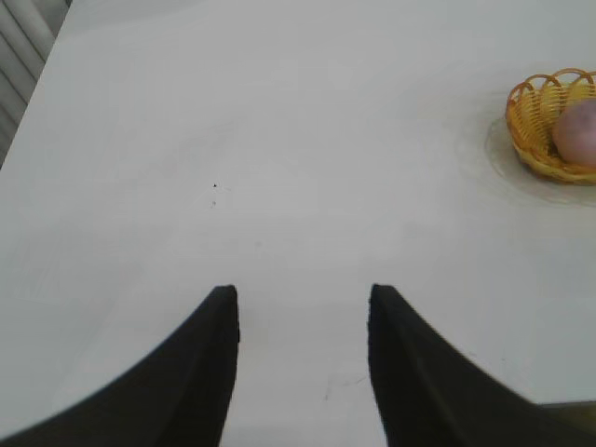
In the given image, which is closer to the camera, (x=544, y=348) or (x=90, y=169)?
(x=544, y=348)

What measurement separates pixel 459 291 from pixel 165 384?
0.318 meters

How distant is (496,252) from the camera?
379 millimetres

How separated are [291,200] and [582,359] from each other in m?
0.245

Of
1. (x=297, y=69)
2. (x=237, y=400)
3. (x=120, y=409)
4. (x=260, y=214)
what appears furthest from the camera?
(x=297, y=69)

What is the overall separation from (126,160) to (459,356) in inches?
16.68

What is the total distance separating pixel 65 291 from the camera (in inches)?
14.90

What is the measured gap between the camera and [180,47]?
0.558 m

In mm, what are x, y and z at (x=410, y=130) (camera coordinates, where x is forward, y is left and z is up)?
(462, -102, 77)

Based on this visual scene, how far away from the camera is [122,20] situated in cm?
59.1

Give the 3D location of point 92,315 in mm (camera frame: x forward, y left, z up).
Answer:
(366, 159, -79)

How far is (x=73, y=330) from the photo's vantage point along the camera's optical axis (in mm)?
359

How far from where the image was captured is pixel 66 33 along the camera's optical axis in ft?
1.896

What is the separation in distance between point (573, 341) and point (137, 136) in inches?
16.19

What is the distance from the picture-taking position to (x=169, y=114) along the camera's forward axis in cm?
49.3

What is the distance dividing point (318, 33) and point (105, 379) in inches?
16.59

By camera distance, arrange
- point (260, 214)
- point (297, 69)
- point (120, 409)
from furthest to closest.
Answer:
point (297, 69), point (260, 214), point (120, 409)

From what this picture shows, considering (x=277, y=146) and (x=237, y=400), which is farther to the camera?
(x=277, y=146)

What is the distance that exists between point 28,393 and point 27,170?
214mm

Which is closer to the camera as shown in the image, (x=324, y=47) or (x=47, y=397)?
(x=47, y=397)

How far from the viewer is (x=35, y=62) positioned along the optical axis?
622 mm

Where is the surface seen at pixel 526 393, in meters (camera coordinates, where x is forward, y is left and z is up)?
(0.318, -0.146, -0.120)

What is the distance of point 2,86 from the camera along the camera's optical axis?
1.962 ft
